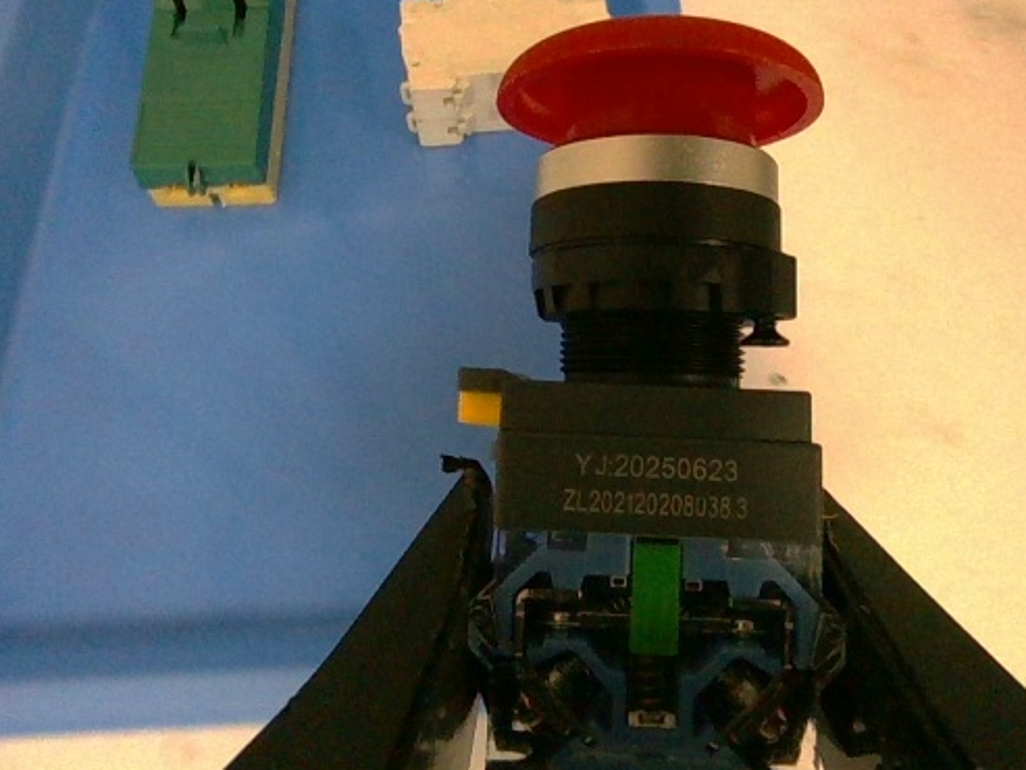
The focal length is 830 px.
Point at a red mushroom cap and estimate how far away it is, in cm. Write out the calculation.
Location: (662, 82)
Opposite edges: (502, 81), (821, 81)
Apparent span = 821 - 502 = 319 px
True span: about 3.3 cm
Distance from the camera = focal length * true span / apparent span = 830 * 3.3 / 319 = 8.6 cm
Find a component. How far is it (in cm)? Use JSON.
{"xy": [494, 48], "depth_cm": 29.6}
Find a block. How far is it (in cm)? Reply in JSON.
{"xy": [211, 63], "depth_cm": 29.5}
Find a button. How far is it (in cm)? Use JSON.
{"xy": [658, 313], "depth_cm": 8.2}
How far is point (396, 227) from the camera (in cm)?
30.4
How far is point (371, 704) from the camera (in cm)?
6.5
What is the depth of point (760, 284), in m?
0.08
